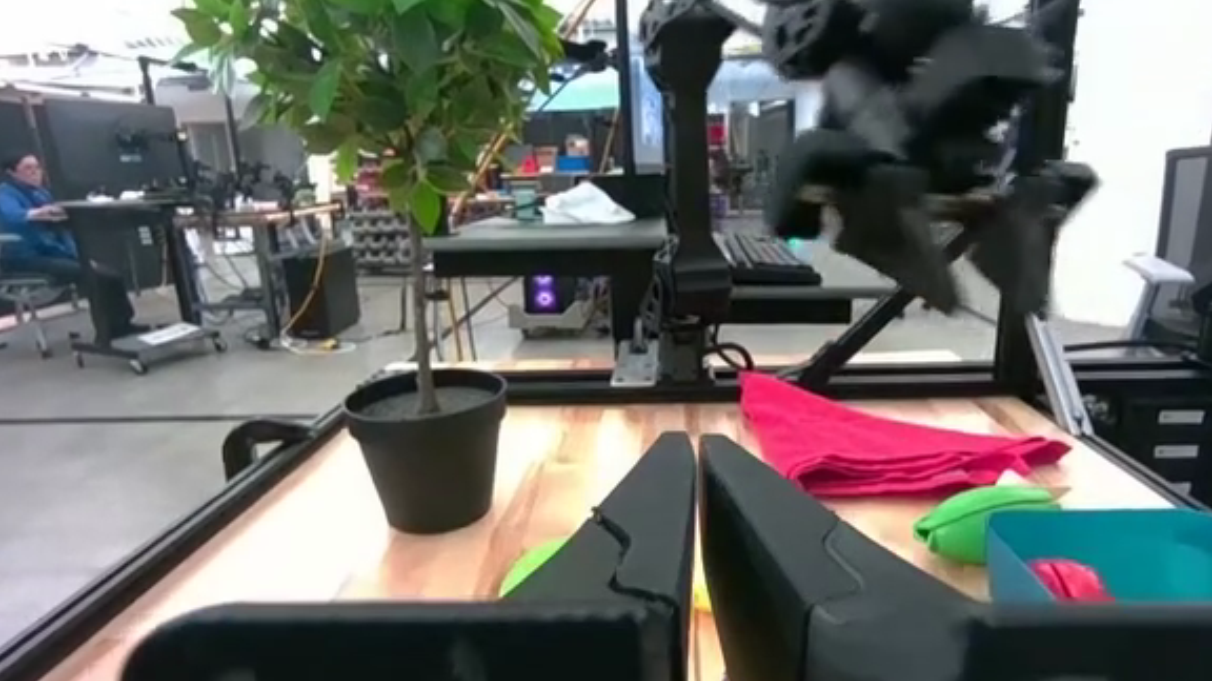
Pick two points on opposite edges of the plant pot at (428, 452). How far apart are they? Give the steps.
True size ≈ 9.8 cm
Opposite edges: (364, 459), (498, 444)
Size in the image = √((498 - 364)² + (459 - 444)²) = 135 px
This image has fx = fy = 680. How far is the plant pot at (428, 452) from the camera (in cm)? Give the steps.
Distance from the camera = focal length × true size / size in the image = 680 × 9.8 / 135 = 49.4 cm
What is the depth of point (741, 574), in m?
0.077
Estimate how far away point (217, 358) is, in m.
3.713
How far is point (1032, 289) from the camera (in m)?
0.347
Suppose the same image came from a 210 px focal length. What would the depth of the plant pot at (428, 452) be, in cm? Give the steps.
Distance from the camera = focal length × true size / size in the image = 210 × 9.8 / 135 = 15.2 cm
